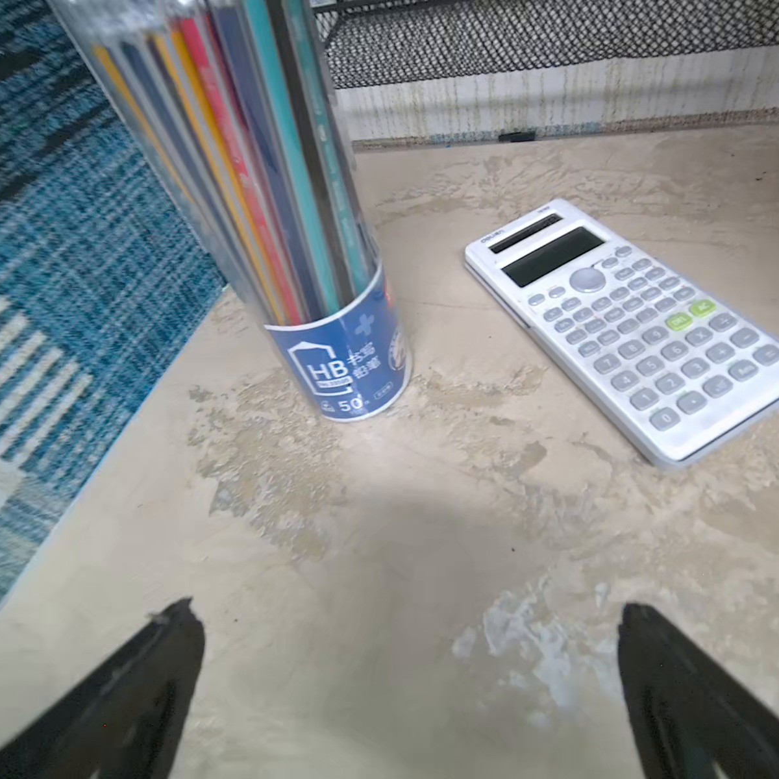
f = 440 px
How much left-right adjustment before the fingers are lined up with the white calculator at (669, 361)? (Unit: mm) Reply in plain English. Something like 115 mm to the right.
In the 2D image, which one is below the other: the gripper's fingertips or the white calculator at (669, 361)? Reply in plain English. The gripper's fingertips appear below the white calculator at (669, 361) in the 2D image.
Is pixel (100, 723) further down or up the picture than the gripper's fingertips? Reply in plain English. Pixel (100, 723) is further down in the picture.
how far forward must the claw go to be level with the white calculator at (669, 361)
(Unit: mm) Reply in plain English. Around 116 mm to go.
